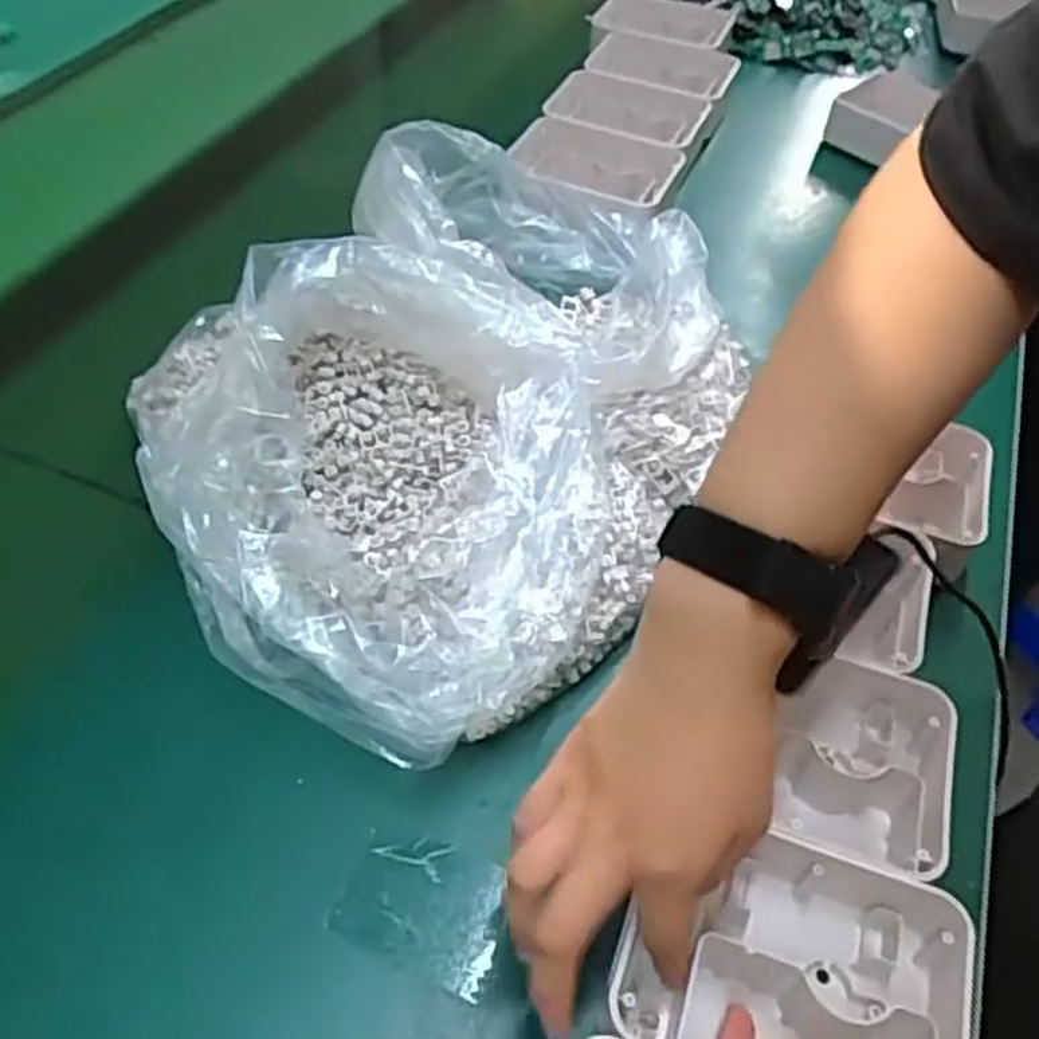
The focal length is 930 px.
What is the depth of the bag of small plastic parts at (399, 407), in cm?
53.3
